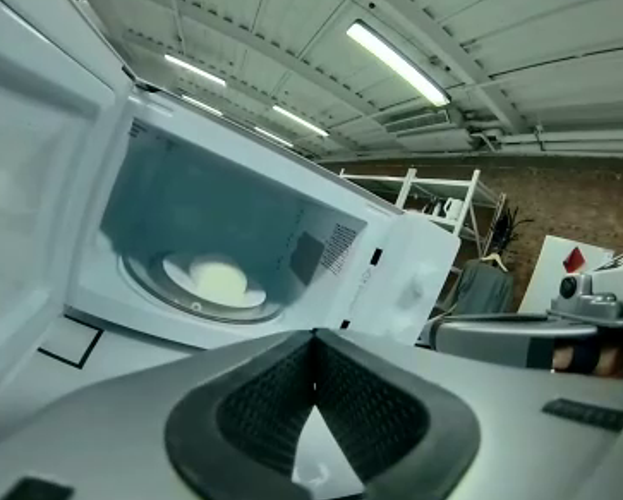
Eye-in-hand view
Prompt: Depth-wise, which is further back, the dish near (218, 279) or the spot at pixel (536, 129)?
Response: The spot at pixel (536, 129)

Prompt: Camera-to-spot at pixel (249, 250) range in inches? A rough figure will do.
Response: 20 inches

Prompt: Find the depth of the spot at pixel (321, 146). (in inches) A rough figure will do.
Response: 159 inches

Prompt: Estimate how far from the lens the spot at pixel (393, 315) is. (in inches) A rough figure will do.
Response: 13 inches

